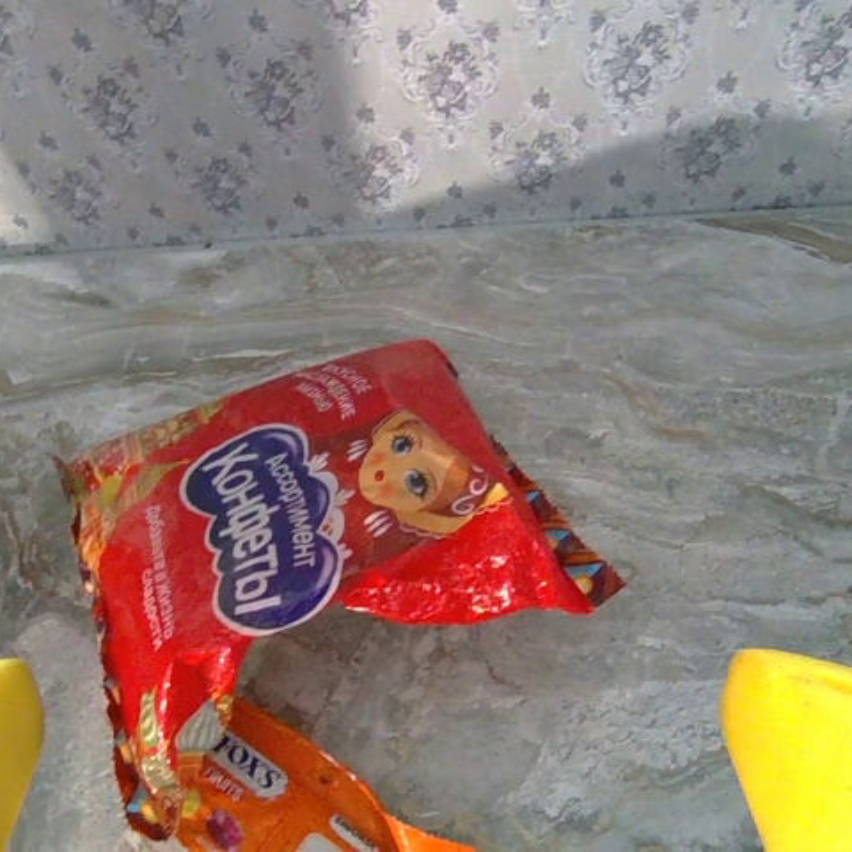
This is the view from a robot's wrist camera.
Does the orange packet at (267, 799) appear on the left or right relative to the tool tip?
left

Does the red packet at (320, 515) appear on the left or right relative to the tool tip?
left

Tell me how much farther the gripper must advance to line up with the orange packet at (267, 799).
11.8 cm

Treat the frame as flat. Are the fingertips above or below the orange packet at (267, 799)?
above

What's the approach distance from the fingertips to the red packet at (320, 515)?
16.5 cm

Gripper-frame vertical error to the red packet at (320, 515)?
down by 7.7 cm

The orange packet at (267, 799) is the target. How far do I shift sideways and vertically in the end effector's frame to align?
left by 4.4 cm, down by 18.3 cm

